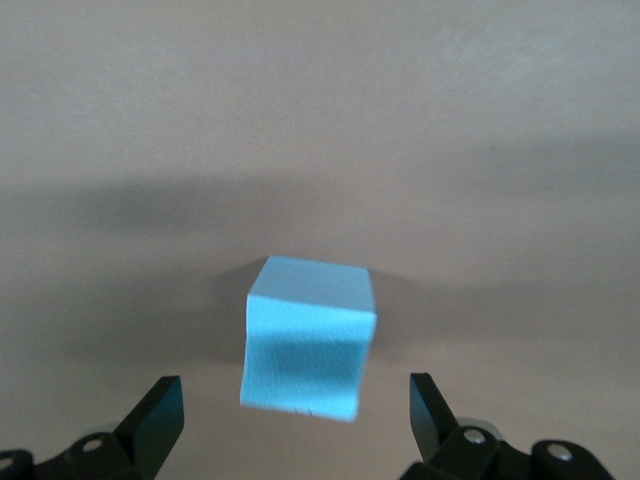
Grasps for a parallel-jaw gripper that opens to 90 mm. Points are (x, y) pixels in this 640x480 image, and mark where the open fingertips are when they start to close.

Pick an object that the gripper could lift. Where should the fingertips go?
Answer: [[235, 353], [381, 360]]

